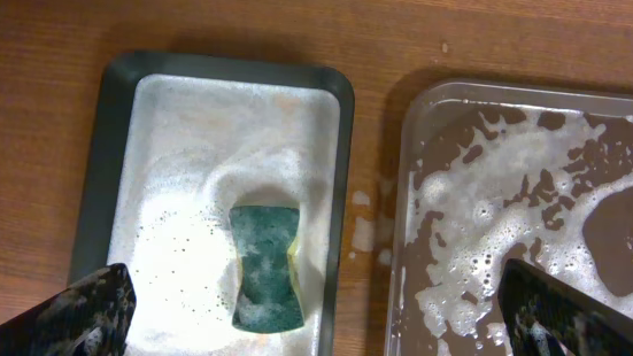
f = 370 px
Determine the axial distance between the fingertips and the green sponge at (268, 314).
112 millimetres
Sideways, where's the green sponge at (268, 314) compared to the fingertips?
35 millimetres to the left
